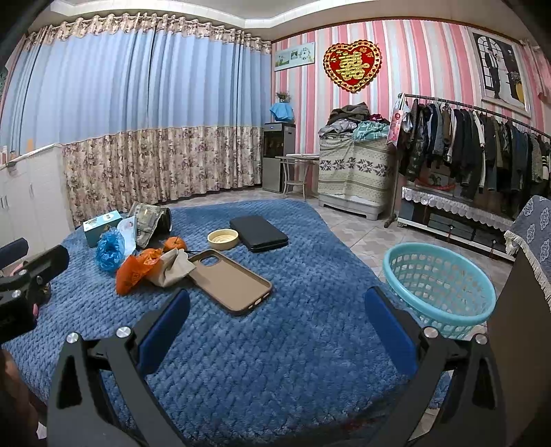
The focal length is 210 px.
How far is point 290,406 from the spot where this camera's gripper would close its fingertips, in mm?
122

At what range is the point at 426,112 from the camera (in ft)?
4.460

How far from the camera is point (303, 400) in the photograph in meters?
0.140

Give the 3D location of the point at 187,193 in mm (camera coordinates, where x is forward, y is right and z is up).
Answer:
(2627, -1176, 430)

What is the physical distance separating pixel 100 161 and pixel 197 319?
2.453m

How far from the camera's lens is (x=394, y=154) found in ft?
6.100

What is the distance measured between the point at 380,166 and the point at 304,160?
1.119 meters

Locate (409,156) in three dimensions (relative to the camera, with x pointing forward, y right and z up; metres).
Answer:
(1.687, 1.293, 0.668)

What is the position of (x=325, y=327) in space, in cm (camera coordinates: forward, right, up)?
(22.7, 5.9, -12.1)

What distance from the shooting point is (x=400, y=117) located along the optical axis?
1.527 meters

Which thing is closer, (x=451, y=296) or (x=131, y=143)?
(x=451, y=296)

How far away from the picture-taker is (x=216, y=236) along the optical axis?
42.7 centimetres

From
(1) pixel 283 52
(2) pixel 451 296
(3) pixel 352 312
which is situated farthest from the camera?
(1) pixel 283 52

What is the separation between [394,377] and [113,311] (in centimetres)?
35.1

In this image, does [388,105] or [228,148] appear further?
[228,148]

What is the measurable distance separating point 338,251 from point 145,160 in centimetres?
244.8

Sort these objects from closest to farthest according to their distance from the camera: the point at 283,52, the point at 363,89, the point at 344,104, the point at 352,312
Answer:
the point at 352,312
the point at 363,89
the point at 344,104
the point at 283,52

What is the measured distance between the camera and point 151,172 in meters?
2.142

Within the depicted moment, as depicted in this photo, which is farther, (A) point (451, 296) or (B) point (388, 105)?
(B) point (388, 105)

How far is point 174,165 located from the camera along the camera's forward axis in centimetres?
237.6

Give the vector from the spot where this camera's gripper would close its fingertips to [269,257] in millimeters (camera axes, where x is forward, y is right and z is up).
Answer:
(243, -13, -19)

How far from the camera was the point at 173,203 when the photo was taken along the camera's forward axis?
8.128 feet

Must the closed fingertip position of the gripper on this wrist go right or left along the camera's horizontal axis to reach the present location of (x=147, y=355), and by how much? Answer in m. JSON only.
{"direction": "left", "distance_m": 0.049}

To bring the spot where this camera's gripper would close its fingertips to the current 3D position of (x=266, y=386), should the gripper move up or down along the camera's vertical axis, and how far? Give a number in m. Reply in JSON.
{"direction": "down", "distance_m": 0.112}

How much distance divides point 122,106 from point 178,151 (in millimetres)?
956

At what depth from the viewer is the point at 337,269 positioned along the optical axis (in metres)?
0.338

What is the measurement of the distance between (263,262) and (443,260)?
1.342 ft
